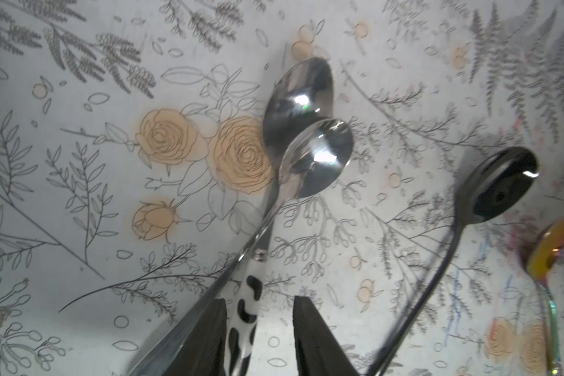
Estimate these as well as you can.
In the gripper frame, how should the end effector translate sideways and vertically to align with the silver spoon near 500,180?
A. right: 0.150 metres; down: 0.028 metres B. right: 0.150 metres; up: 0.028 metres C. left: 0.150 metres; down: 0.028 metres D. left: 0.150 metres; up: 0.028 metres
B
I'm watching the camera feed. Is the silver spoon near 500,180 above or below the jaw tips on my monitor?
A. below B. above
B
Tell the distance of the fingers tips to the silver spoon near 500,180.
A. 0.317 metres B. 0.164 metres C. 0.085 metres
B
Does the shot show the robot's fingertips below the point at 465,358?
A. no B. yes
A
